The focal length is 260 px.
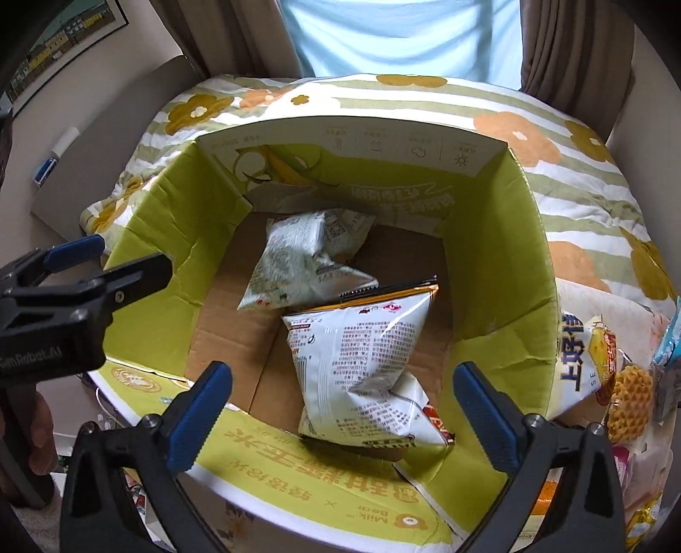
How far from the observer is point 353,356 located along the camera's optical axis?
0.132 metres

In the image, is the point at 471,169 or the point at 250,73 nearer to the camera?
the point at 471,169

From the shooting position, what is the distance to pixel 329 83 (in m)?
0.752

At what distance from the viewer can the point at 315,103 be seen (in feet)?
2.330

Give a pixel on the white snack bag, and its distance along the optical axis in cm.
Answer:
[361,361], 12.9 cm

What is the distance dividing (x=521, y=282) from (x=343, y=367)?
10.7cm

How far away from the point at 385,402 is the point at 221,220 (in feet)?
0.864

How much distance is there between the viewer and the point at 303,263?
0.619 ft

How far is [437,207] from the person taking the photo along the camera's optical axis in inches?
8.45

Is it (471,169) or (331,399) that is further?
(471,169)

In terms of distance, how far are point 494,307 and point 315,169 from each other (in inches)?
7.39

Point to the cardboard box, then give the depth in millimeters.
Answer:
(502, 264), 137 millimeters

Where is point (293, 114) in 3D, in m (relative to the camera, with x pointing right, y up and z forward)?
(-0.155, 0.574, 0.704)

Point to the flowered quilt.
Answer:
[575, 178]

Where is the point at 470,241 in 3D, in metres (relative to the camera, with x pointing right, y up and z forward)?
(0.099, 0.037, 0.181)

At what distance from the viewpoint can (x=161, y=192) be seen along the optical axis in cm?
20.2

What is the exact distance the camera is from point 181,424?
6.5 centimetres

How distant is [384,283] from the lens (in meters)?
0.228

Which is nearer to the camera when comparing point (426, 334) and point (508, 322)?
point (508, 322)

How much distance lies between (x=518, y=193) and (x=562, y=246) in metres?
0.397
